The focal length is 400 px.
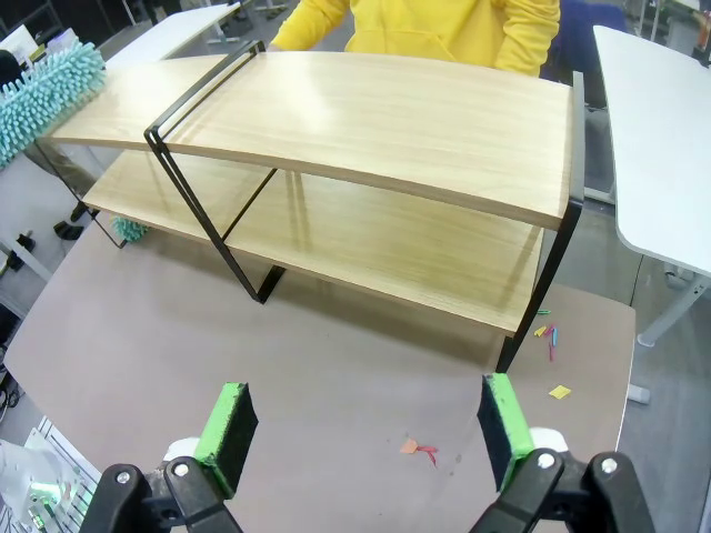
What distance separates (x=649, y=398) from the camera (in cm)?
107.2

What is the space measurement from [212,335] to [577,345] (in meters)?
0.59

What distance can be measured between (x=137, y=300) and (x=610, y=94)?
4.186 feet

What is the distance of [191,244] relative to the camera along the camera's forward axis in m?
0.77

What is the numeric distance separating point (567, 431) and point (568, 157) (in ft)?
1.25

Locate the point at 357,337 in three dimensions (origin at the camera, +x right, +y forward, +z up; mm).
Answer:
(2, 608, -95)

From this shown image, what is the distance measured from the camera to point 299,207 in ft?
1.81

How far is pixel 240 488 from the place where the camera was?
19.71 inches

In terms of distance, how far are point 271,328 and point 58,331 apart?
52.0 cm

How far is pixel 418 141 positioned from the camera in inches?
12.47

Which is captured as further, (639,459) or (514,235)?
(639,459)

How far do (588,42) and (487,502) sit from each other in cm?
211.0

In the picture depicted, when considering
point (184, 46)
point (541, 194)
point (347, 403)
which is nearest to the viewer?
point (541, 194)

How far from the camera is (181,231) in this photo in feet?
1.86

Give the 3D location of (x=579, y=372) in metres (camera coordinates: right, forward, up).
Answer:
(0.327, 0.515, -0.144)

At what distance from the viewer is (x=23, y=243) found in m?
2.34

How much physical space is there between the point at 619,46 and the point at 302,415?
1.52m

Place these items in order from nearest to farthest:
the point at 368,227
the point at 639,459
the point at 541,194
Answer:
the point at 541,194 → the point at 368,227 → the point at 639,459

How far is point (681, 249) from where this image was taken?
58.9 cm

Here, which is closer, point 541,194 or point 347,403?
point 541,194

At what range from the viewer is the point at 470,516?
0.44m

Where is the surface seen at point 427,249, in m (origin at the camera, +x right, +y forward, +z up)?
(0.085, 0.477, 0.030)
